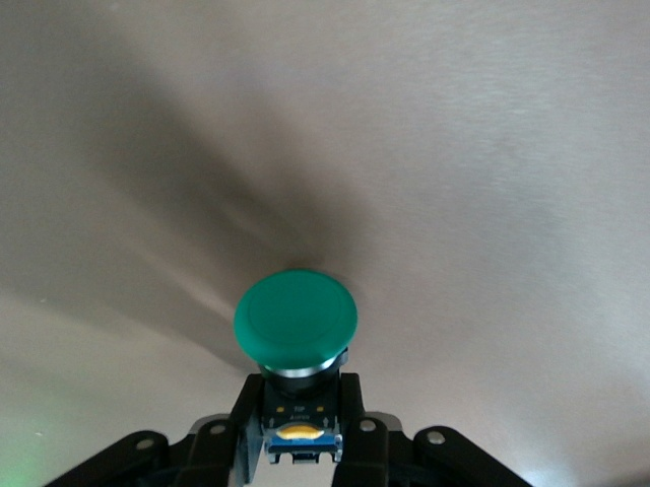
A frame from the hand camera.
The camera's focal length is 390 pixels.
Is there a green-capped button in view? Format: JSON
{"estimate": true}
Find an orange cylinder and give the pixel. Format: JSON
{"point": null}
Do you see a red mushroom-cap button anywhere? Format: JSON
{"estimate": false}
